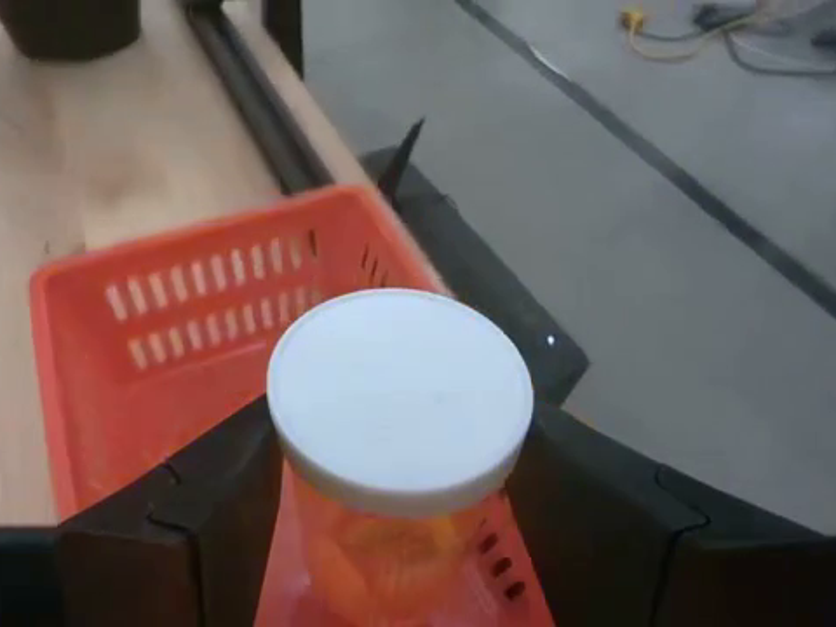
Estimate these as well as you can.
- estimated width of the white cap at [399, 391]: 0.041 metres
- the orange basket at [164, 312] z-depth: 0.193 metres
